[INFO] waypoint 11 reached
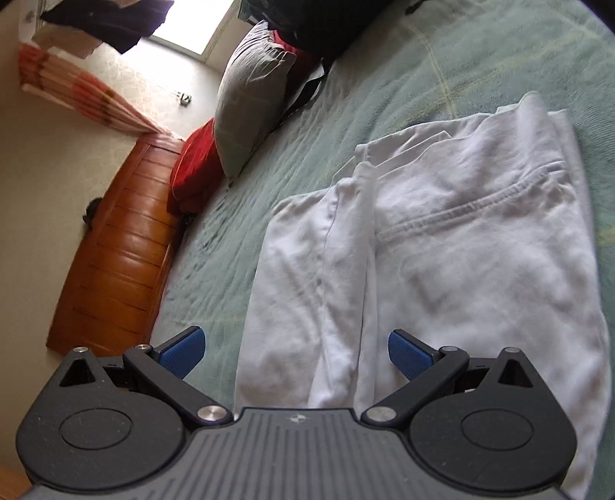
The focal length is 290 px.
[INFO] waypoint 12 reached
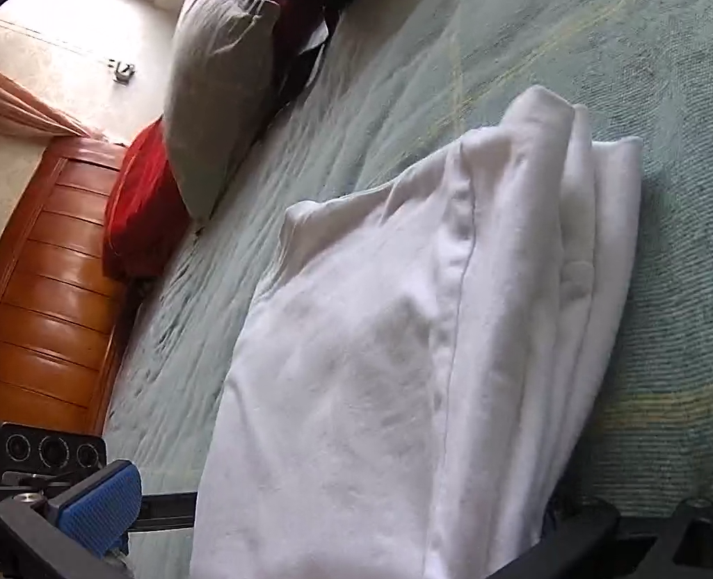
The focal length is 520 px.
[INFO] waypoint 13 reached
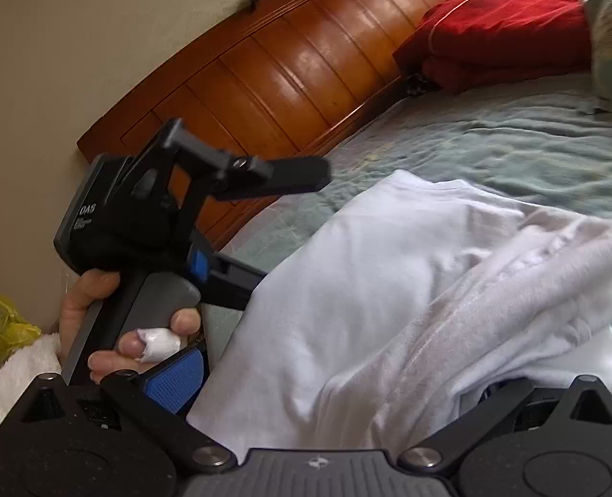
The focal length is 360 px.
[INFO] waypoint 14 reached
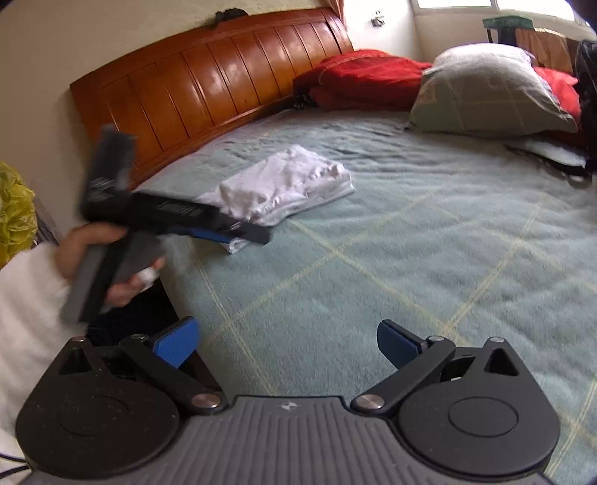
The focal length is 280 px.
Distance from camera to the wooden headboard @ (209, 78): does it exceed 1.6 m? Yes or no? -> no
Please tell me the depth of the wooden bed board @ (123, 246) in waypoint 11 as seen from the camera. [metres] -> approx. 1.321 m
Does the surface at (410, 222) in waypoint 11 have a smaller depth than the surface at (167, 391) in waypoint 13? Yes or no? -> no
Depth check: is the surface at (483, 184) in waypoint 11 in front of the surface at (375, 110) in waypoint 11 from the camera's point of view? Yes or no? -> yes
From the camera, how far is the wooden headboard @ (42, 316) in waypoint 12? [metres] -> approx. 1.395 m
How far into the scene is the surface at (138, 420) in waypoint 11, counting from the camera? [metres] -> approx. 0.048 m
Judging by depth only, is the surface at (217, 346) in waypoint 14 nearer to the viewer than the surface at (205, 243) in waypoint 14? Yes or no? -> yes
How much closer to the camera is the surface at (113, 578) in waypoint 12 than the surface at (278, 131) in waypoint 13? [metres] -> 0.949 m
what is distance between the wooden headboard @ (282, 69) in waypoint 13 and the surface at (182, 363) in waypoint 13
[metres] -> approx. 1.045 m
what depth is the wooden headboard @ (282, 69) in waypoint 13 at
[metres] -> approx. 0.984 m
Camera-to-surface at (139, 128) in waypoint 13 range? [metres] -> approx. 0.936 m
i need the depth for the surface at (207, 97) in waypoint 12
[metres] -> approx. 0.747 m
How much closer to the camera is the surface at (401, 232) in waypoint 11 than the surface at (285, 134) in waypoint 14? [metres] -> 0.666 m
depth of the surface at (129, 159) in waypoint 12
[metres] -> approx. 1.411 m
